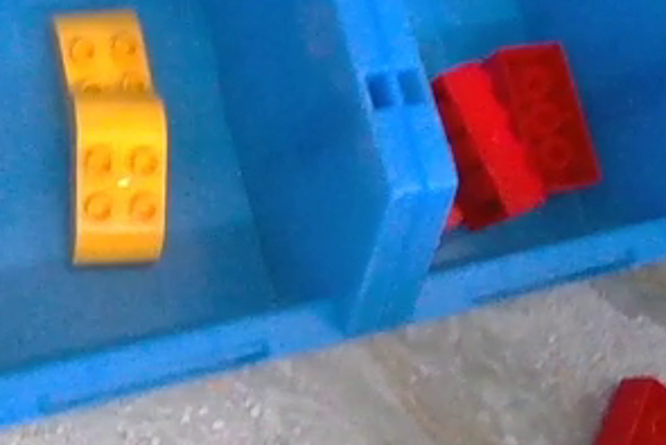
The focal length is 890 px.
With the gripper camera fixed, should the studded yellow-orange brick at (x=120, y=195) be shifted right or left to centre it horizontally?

right

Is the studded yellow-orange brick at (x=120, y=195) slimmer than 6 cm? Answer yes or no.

yes

